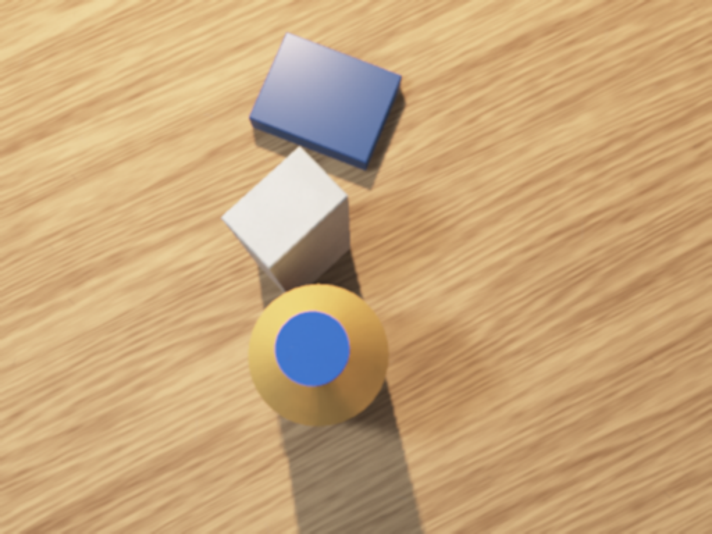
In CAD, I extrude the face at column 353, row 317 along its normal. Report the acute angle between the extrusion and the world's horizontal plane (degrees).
Around 31 degrees
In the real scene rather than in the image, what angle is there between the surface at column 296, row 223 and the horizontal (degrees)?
Around 0 degrees
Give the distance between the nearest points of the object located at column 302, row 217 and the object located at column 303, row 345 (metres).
Around 0.012 metres
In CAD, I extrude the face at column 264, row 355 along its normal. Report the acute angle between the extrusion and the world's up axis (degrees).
Around 59 degrees
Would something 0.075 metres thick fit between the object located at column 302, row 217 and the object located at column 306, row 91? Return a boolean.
False
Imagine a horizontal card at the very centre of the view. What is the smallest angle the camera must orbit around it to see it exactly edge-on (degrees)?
Around 81 degrees
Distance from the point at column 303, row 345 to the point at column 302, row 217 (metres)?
Around 0.074 metres
